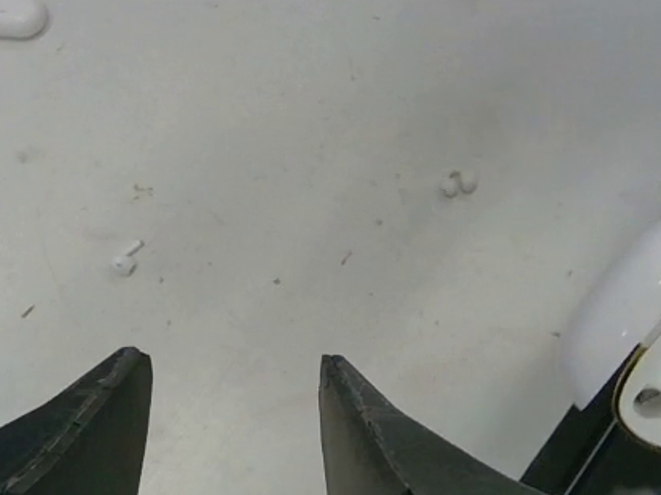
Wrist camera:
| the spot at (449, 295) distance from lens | 0.532 meters |
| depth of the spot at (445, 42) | 0.617 meters |
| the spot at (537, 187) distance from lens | 0.576 meters |
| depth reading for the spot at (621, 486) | 0.494 meters |
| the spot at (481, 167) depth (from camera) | 0.577 meters |
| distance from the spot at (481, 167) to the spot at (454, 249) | 0.076 meters |
